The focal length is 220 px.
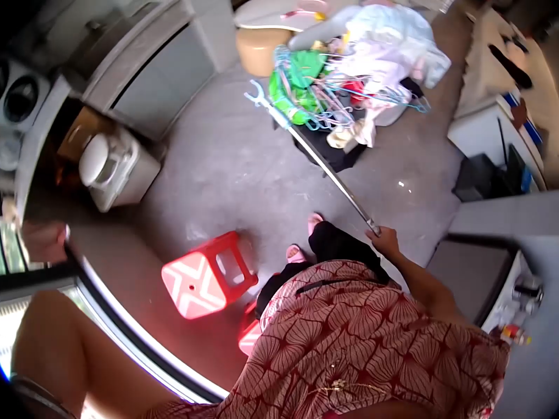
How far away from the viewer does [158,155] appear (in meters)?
1.271

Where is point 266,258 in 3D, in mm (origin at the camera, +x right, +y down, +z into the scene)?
(-79, 291, 1260)

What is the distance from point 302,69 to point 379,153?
754 mm

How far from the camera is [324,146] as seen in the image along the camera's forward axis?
0.840m

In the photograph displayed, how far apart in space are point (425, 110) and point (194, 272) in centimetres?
113.0

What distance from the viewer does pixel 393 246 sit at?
0.509m

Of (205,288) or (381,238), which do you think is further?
(205,288)

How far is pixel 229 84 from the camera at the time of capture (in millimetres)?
1241

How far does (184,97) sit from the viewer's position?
49.93 inches

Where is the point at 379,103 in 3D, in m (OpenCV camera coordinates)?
(0.388, -0.419, 0.705)

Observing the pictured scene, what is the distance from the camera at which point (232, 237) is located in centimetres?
125.2

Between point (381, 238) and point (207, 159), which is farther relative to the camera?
point (207, 159)

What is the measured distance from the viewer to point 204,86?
126.8 centimetres

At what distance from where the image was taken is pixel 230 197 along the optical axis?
1272 millimetres

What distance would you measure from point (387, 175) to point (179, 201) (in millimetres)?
1310

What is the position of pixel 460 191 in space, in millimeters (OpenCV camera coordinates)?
(1295, -134, 1134)

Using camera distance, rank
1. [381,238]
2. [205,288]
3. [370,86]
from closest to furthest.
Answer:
[381,238], [370,86], [205,288]

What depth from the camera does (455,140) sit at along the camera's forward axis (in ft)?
3.590

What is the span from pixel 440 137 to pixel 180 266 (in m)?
1.750

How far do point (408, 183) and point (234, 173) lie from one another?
3.599ft

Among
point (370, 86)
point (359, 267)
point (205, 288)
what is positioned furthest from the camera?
point (205, 288)

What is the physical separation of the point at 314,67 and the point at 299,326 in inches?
32.04

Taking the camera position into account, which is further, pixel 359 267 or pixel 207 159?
pixel 207 159
